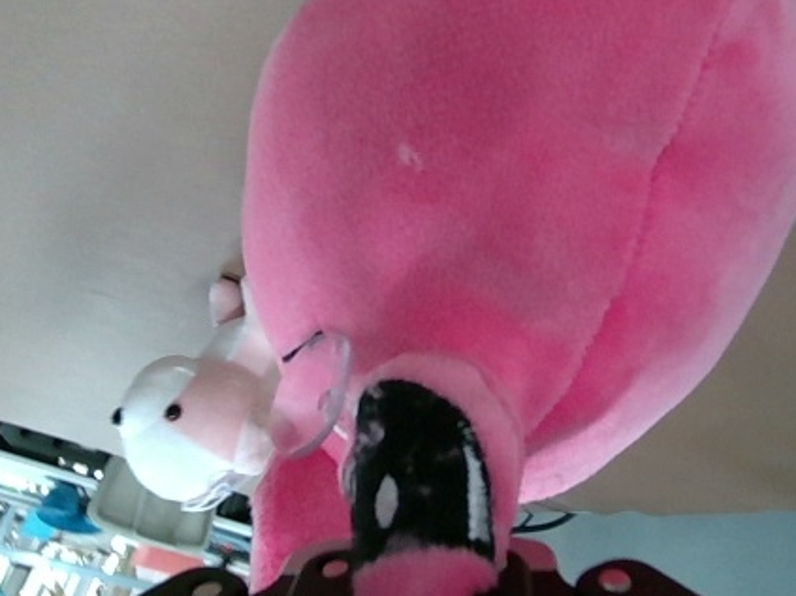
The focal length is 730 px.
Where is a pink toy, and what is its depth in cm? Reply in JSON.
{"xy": [539, 119], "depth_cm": 14.0}
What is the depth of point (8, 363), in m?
1.075
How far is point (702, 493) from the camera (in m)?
0.887
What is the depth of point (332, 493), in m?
0.163
